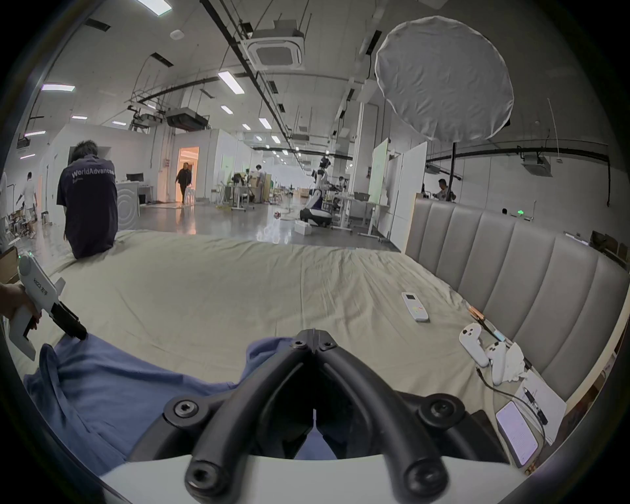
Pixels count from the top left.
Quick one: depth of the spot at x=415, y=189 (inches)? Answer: 96.6 inches from the camera.
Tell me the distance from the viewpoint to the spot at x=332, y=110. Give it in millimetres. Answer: The depth is 5733 millimetres.
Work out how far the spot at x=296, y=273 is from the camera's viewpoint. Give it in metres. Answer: Approximately 0.656 metres.
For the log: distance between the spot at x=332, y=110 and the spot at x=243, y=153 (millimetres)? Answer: 3842 millimetres or so.
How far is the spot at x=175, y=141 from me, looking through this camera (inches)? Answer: Around 201.9 inches.
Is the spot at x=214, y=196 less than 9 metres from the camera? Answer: yes
